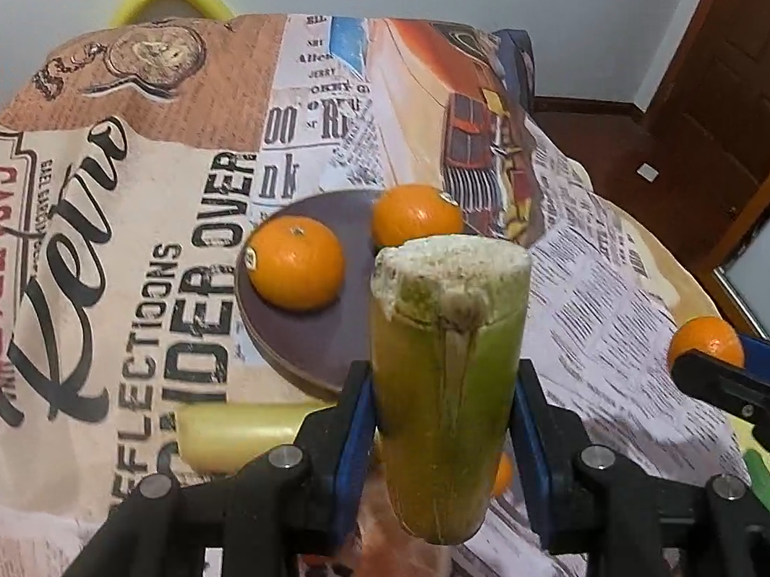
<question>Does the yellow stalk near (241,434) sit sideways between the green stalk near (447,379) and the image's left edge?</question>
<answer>Yes</answer>
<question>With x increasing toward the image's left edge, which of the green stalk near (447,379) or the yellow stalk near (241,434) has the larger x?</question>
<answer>The yellow stalk</answer>
